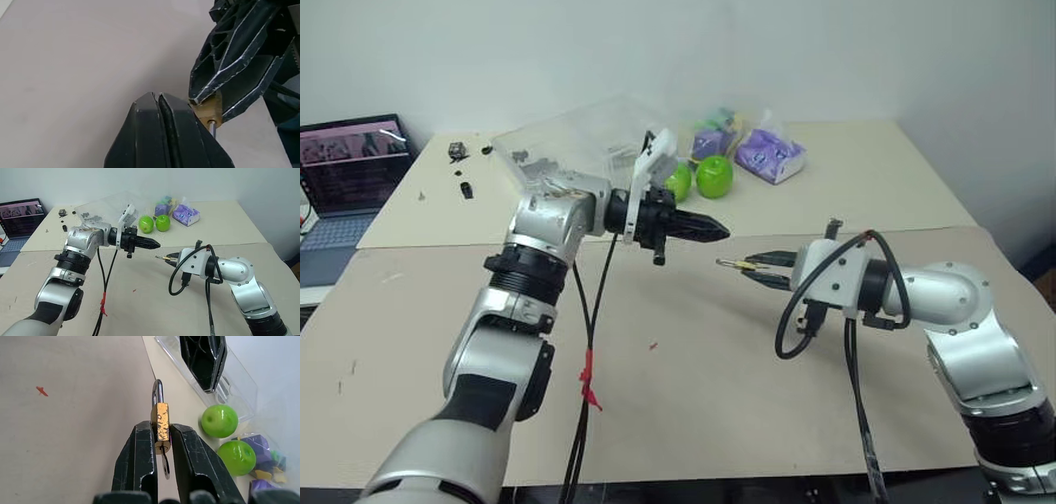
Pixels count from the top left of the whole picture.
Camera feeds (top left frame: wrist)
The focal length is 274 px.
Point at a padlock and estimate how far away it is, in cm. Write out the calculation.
Location: (210, 108)
Opposite edges: (205, 99), (218, 127)
Apparent span = sqrt((218 - 205)^2 + (127 - 99)^2) = 31 px
Actual span: about 1.3 cm
Depth = focal length * actual span / apparent span = 274 * 1.3 / 31 = 11.5 cm
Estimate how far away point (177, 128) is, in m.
0.070
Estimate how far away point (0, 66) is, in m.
0.302
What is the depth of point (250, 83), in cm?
12.8
